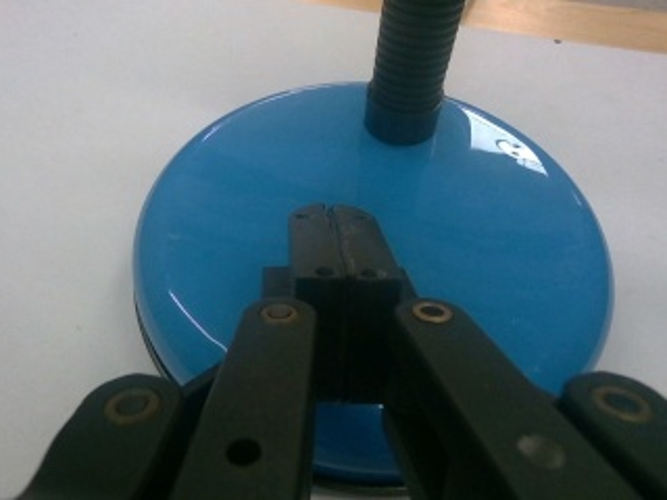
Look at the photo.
the point at [357, 90] vs the point at [428, 259] nearer	the point at [428, 259]
front-most of the point at [99, 267], the point at [342, 440]	the point at [342, 440]
distance camera to the point at [299, 405]	2.2 inches
camera depth of the point at [21, 373]	4.8 inches
